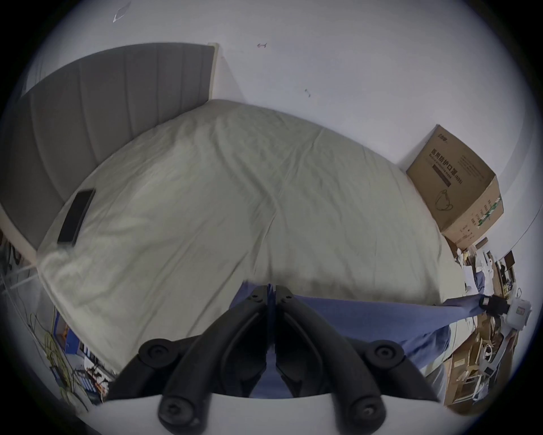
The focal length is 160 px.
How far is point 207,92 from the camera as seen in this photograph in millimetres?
717

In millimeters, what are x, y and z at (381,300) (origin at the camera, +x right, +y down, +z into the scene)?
(220, 165, 248)

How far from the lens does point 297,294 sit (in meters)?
0.226

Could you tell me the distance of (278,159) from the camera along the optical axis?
0.447 m

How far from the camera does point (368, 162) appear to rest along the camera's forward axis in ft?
2.251

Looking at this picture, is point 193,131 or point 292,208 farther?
point 193,131

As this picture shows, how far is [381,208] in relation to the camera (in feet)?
1.467

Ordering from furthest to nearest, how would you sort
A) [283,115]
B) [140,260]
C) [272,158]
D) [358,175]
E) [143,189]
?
1. [283,115]
2. [358,175]
3. [272,158]
4. [143,189]
5. [140,260]

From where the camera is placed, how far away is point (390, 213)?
1.467ft

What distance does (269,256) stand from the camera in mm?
256

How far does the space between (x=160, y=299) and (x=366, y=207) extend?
20.37 inches

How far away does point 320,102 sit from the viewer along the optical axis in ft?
2.526

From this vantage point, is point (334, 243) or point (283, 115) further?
point (283, 115)

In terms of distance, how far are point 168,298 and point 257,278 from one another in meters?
0.133

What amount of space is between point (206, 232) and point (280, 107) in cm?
93.0

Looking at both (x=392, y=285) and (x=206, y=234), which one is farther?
(x=392, y=285)

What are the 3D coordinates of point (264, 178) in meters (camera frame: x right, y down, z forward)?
(-0.018, -0.095, 0.376)

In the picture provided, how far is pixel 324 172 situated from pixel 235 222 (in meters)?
0.335

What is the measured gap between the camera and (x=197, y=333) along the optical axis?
158 mm

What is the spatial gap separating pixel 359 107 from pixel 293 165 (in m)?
0.760

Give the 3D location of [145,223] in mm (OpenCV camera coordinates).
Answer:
(-225, 9, 229)

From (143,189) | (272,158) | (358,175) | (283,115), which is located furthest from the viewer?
(283,115)

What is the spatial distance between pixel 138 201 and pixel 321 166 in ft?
1.685
